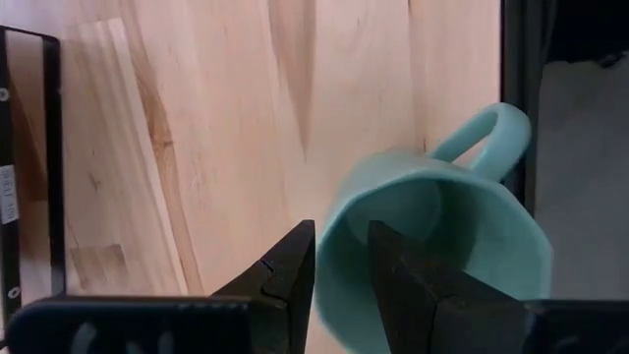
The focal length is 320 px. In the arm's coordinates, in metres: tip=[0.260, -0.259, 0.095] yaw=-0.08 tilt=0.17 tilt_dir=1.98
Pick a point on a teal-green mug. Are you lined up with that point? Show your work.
Teal-green mug: pixel (431, 236)
Going straight down, the gripper lands at: (345, 178)
Gap right in the picture ≈ 0.057 m
Gap up in the picture ≈ -0.039 m
Picture right, in the arm's axes = (cos(yaw), sin(yaw)) = (cos(-0.08), sin(-0.08)) = (0.997, -0.080)
Picture up, in the arm's axes = (-sin(yaw), cos(yaw)) = (0.080, 0.997)
Move = gap right · picture right + gap up · picture up = 0.057 · (0.997, -0.080) + (-0.039) · (0.080, 0.997) = (0.054, -0.043) m
New position = tip + move = (0.260, -0.259) + (0.054, -0.043) = (0.314, -0.302) m
Distance to move = √(0.054² + (-0.043)²) = 0.069 m
Lined up (within 0.02 m)? 0.069 ≥ 0.02, so no
